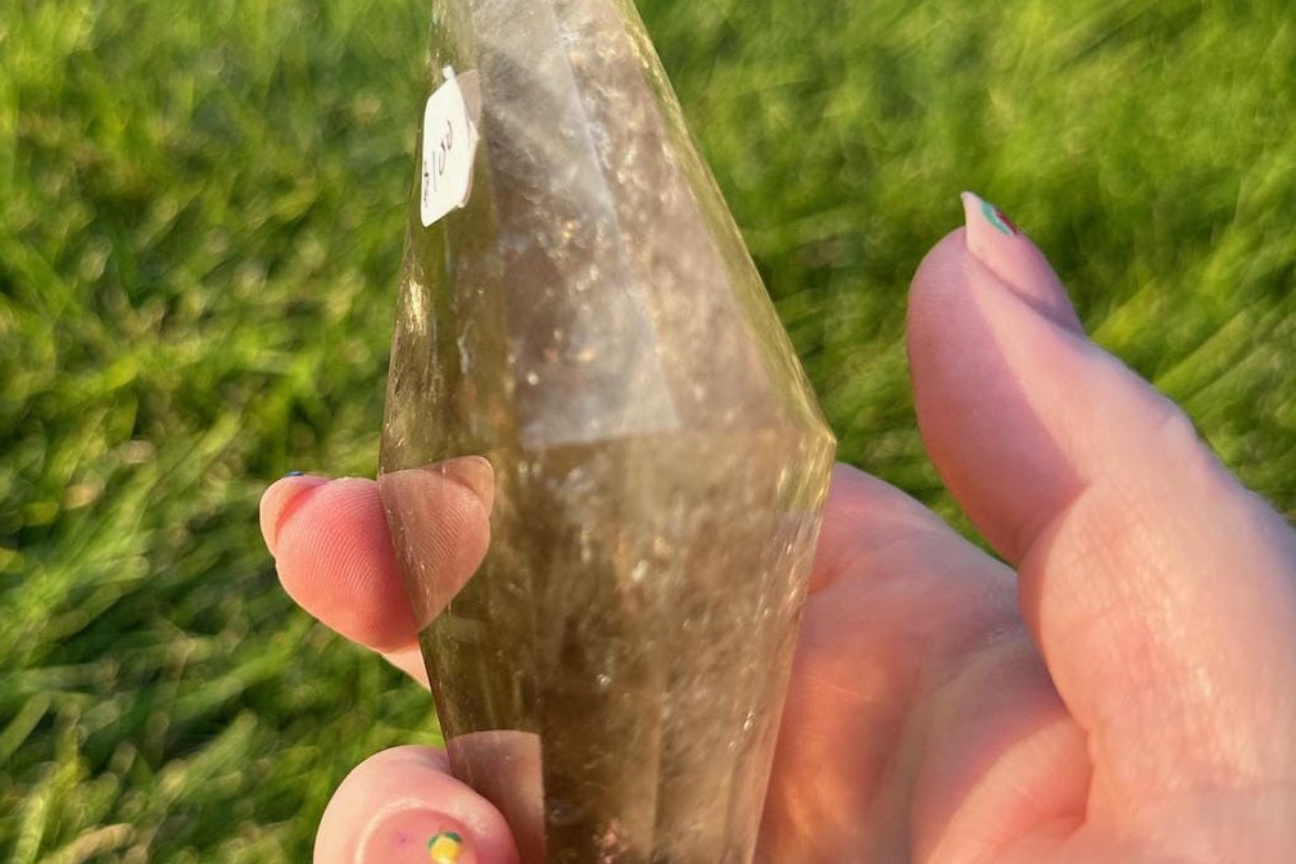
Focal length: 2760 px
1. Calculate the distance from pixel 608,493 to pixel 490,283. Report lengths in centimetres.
1.8 cm.
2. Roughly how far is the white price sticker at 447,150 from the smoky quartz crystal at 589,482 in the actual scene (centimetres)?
3.0 cm.
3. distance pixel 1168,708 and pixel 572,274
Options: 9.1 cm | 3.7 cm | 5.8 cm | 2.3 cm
5.8 cm
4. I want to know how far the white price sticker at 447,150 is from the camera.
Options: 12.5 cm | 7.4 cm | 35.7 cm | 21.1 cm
21.1 cm
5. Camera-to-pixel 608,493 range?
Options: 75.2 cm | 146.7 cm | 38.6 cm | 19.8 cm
19.8 cm
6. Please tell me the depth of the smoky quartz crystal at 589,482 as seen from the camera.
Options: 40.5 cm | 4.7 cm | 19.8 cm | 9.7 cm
19.8 cm
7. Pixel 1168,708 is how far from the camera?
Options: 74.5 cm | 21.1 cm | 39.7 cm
21.1 cm
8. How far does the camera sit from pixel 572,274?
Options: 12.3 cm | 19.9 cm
19.9 cm
